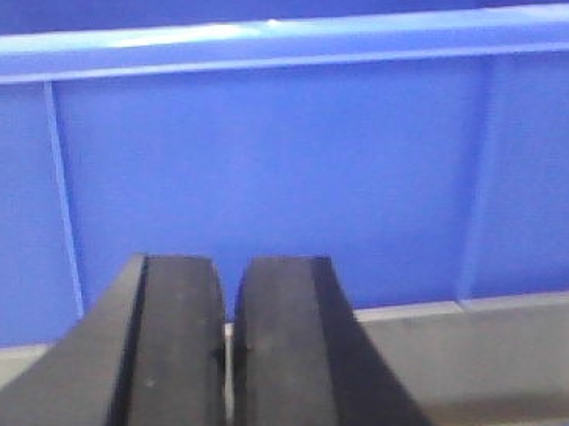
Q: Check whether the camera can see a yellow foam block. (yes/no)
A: No.
